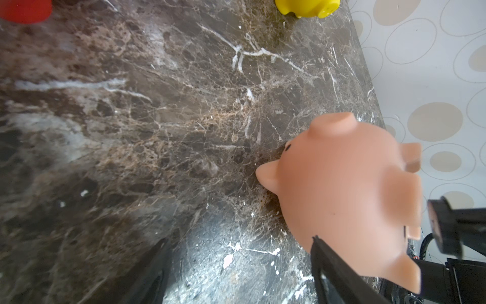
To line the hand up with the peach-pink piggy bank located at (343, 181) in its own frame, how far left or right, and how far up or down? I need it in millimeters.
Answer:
65 mm right, 24 mm up.
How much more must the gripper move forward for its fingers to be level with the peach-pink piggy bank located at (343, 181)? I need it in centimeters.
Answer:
Approx. 2.5 cm.
